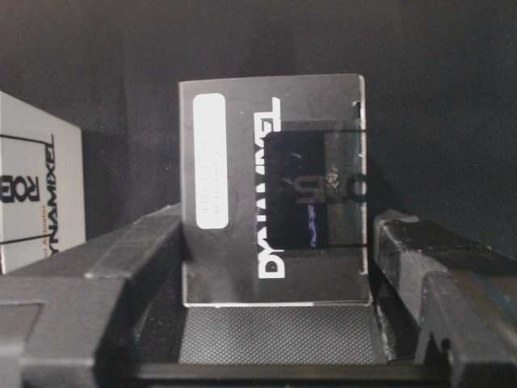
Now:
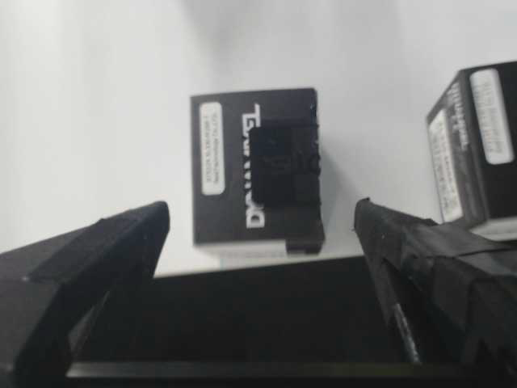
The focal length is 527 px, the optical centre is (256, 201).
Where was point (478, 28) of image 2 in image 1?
out of view
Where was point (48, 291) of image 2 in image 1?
on the gripper
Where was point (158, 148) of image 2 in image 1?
out of view
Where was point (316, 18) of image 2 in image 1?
out of view
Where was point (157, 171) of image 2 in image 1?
out of view
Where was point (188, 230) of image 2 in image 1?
out of view
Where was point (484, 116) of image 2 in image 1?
out of view
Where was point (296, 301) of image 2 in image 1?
out of view
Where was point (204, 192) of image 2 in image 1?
moved
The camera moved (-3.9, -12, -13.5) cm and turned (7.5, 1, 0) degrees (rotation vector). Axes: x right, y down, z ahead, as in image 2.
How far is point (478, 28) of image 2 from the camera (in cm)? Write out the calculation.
Same point in image 1: out of view, so can't triangulate
Depth ~ 24.8 cm
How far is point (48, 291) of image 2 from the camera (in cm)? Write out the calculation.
Same point in image 1: it moves with the camera, so can't triangulate
Depth ~ 8.3 cm
